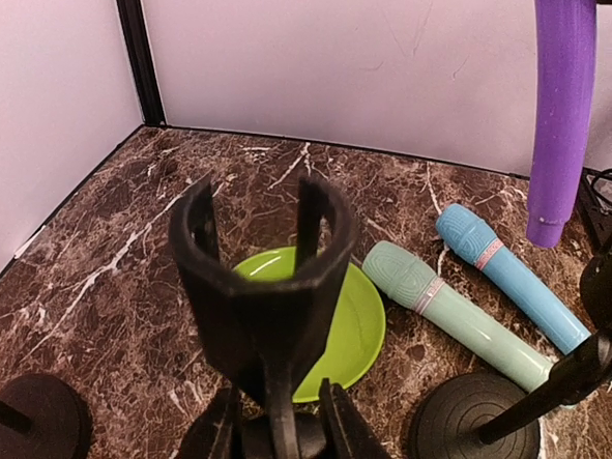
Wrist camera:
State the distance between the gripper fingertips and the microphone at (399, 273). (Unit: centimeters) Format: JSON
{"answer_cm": 22.0}
